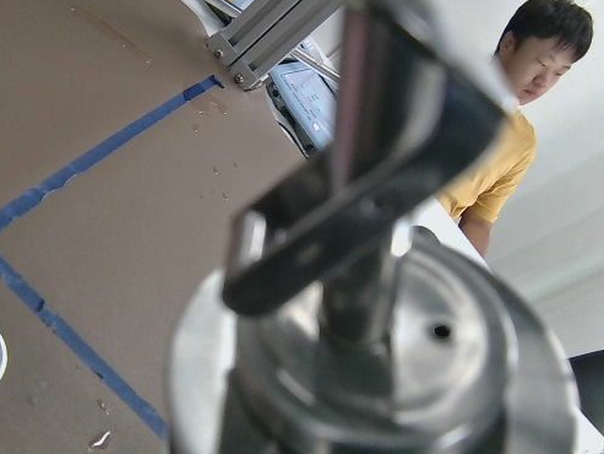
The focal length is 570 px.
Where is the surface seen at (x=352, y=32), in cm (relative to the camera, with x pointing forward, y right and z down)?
(9.8, 0.9, -3.3)

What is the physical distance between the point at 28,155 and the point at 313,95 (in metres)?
0.710

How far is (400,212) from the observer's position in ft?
0.344

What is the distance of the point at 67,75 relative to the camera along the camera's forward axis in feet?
1.335

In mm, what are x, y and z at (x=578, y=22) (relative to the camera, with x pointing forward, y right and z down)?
(1427, 676, -499)

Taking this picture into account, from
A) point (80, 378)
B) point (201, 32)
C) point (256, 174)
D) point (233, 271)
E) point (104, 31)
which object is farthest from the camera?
point (201, 32)

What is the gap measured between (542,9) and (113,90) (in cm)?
132.0

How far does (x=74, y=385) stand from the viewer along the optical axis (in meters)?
0.286

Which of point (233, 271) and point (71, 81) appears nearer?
point (233, 271)

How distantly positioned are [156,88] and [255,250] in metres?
0.399

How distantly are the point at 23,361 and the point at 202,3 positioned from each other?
2.541 ft

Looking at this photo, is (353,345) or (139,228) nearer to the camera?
(353,345)

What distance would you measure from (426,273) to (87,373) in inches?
8.64

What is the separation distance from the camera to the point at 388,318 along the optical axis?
131 millimetres

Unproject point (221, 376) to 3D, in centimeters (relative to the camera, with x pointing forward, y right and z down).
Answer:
(13.4, -1.9, 3.6)

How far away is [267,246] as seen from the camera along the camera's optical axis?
0.121 meters

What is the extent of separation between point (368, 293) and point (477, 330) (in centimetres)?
3.1

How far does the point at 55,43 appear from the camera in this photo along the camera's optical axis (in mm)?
414

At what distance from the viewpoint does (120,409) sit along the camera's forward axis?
0.986 ft

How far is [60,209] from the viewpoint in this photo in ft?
1.108

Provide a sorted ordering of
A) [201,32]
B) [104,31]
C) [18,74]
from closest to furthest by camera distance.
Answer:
1. [18,74]
2. [104,31]
3. [201,32]

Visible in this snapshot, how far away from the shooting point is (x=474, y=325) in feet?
0.442

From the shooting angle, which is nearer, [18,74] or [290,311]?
[290,311]
